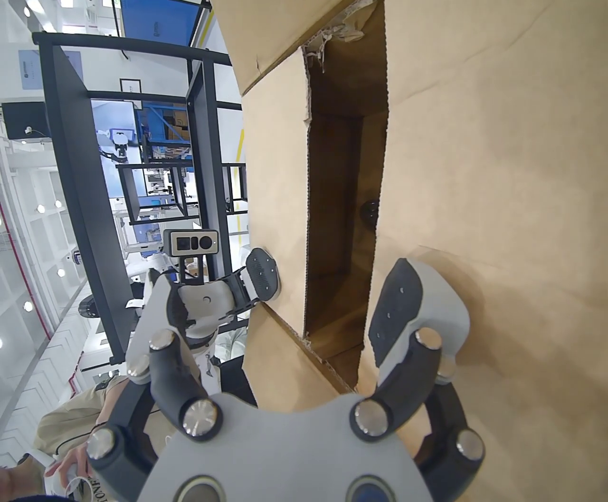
The distance from the camera to the surface at (141, 480) comes out to six centimetres.
The 3D distance between the surface at (302, 236) and the surface at (481, 264) comes to thirteen centimetres.
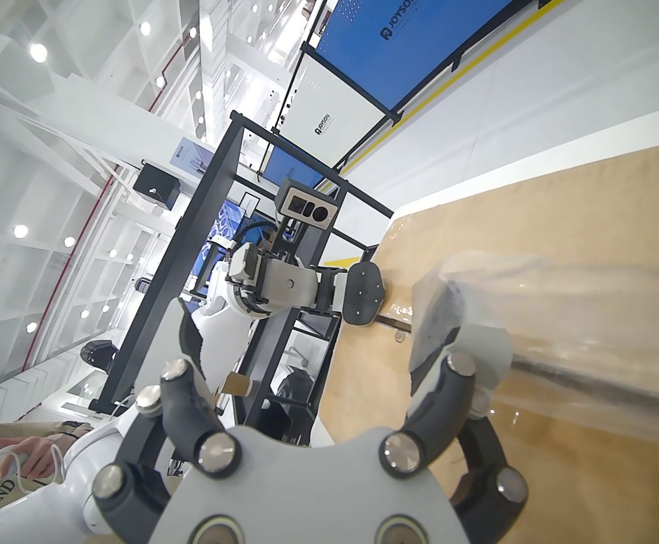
The distance from the camera to the surface at (207, 174) comes out to fifty-nine centimetres.
The 3D distance between the surface at (482, 368) and the surface at (329, 298) comes to eighteen centimetres.
